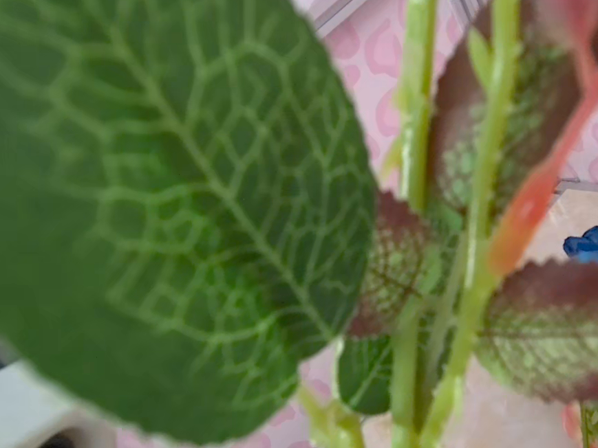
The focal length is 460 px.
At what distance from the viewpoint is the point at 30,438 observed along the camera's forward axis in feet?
0.297

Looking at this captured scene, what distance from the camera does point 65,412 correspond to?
0.097 m

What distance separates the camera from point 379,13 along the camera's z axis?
0.621m

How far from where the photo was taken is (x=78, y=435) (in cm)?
10.4
